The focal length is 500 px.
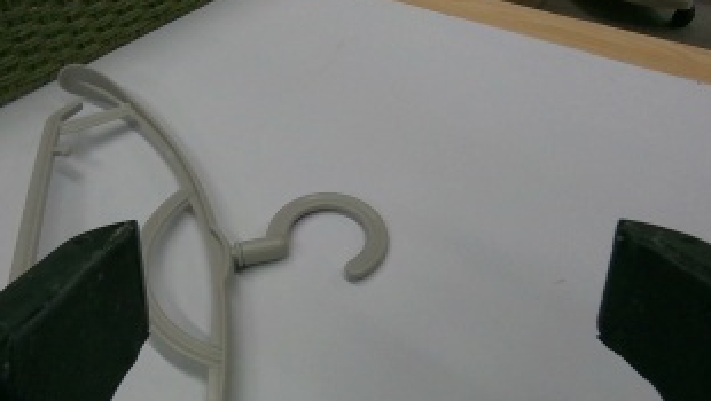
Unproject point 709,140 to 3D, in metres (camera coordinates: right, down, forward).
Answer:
(0.217, -0.036, 0.317)

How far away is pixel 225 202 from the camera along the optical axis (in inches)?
11.42

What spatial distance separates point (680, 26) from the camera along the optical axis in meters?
1.598

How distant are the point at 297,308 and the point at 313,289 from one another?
0.042 feet

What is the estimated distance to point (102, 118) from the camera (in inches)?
13.29

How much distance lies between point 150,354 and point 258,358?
50mm

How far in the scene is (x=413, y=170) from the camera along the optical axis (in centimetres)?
30.6

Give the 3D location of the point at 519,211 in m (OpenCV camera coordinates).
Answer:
(0.090, 0.006, 0.280)

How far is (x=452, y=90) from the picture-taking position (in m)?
0.366

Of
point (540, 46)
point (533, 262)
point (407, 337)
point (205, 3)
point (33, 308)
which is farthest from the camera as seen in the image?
point (205, 3)

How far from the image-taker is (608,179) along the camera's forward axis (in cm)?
29.6

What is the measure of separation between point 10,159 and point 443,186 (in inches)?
11.40

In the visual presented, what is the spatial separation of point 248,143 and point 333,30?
162 mm

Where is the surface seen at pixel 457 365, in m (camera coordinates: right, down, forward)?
(0.044, 0.071, 0.217)

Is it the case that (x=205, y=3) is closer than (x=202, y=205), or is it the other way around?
(x=202, y=205)

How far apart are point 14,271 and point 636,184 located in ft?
1.122

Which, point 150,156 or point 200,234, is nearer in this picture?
point 200,234

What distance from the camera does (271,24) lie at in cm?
45.1

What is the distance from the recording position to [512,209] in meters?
0.282

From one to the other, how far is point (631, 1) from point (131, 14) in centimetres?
162.6

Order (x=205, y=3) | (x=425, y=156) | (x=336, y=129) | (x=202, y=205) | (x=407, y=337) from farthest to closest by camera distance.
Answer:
(x=205, y=3) → (x=336, y=129) → (x=425, y=156) → (x=202, y=205) → (x=407, y=337)

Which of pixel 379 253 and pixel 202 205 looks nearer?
pixel 379 253

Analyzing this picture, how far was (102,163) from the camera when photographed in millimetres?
319
